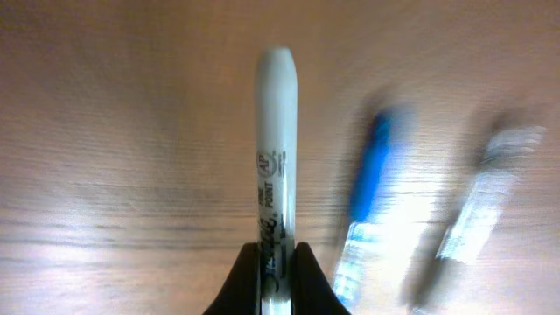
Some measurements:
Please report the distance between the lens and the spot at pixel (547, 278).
Roughly 7.8 inches
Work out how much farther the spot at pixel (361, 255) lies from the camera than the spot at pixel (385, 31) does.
Roughly 1.9 inches
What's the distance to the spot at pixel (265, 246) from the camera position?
Roughly 3.3 inches
